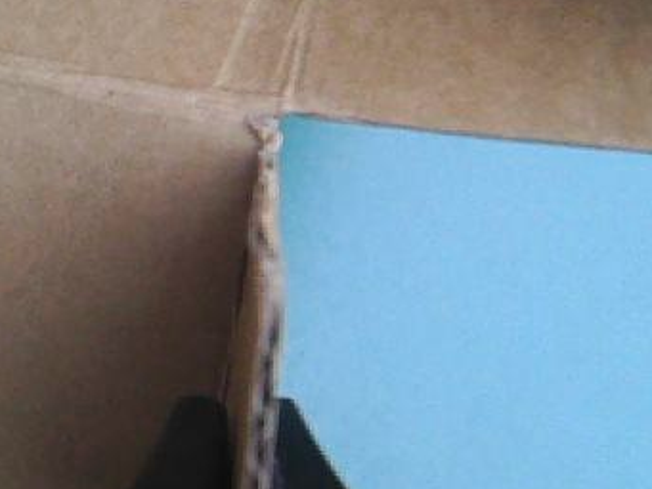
Between the point at (381, 470) and the point at (295, 436), which is further from where the shot was taken?
The point at (381, 470)
How far would I have to move to get from the point at (301, 365) to the point at (438, 279) in a straight line in cm?
About 6.2 cm
How far is the point at (591, 243) from where the picture was taken in cm?
About 37.8 cm
How far does the camera sit from the point at (438, 279) in cm?
About 35.3 cm
Identify whichever of the point at (626, 358) and the point at (238, 442) lies farther from the camera.
The point at (626, 358)
What's the as-the-crow-flies distance from the point at (626, 358) to the point at (381, 470) in cm?
About 10.9 cm
